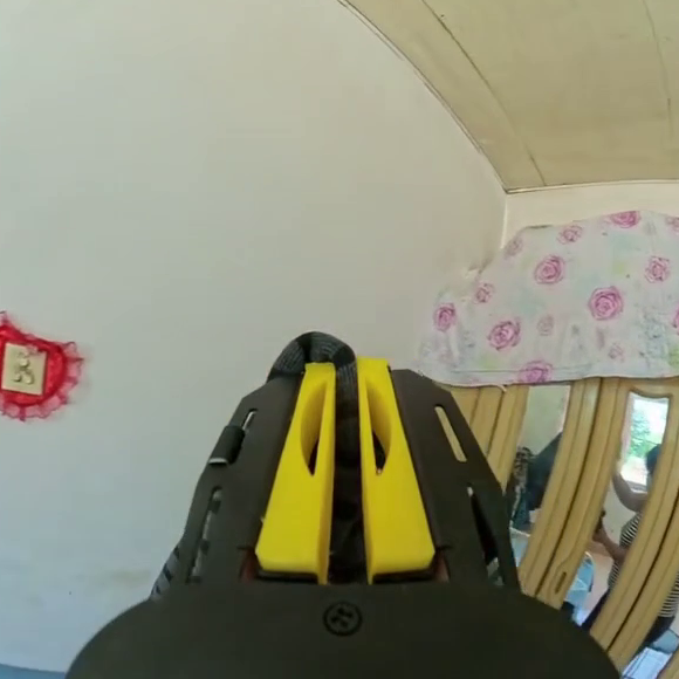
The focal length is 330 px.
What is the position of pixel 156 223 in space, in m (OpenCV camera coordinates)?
(-0.431, -0.282, 0.690)

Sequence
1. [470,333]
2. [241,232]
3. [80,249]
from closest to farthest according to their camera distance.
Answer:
[80,249] < [241,232] < [470,333]

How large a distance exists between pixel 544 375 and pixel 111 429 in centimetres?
127.8

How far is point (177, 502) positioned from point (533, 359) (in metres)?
1.20

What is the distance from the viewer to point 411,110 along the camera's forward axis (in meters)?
1.22

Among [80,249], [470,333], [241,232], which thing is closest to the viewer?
[80,249]

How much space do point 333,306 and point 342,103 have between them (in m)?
0.72

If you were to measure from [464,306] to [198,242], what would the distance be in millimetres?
1003

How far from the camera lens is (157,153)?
666 millimetres

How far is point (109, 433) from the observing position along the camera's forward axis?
0.64 m

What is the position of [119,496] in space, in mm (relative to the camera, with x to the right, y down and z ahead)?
(-549, 376, 649)

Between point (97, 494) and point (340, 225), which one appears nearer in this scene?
point (97, 494)

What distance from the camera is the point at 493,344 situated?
114.7 cm

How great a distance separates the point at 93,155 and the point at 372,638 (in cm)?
91.4

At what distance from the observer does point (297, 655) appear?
3.7 cm

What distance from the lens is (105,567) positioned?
1.974 ft

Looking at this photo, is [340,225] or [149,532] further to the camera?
[340,225]

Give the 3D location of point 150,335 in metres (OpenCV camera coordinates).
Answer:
(-0.443, -0.017, 0.703)

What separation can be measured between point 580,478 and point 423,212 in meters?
1.16

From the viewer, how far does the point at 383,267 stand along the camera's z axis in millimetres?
1164

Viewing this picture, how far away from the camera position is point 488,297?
121.4 cm

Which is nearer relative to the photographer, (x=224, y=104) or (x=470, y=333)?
(x=224, y=104)

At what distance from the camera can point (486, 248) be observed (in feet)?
5.46
